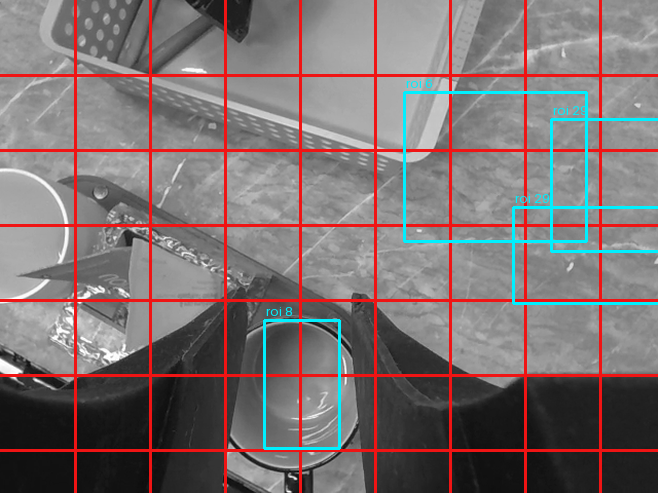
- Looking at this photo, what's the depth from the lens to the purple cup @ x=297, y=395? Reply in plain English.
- The purple cup @ x=297, y=395 sits 34.0 cm from the camera.
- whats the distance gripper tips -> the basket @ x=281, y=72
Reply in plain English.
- The distance from the fingertips to the basket @ x=281, y=72 is 29.9 cm.
